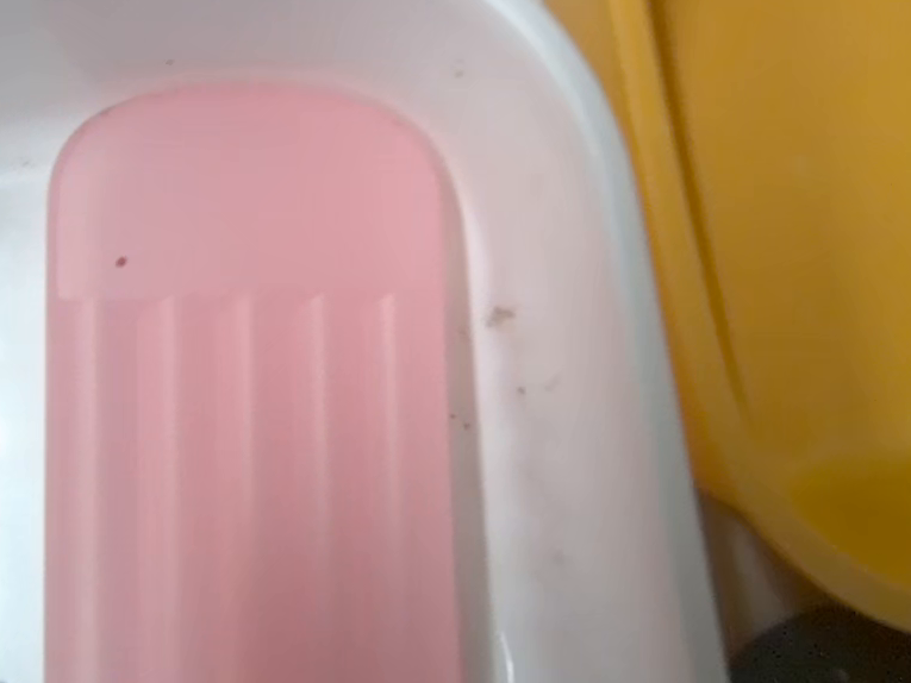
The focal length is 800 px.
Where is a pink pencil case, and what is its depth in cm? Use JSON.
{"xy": [257, 553], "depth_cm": 14.6}
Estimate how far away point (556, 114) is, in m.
0.123
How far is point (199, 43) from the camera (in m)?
0.140
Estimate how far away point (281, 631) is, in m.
0.145
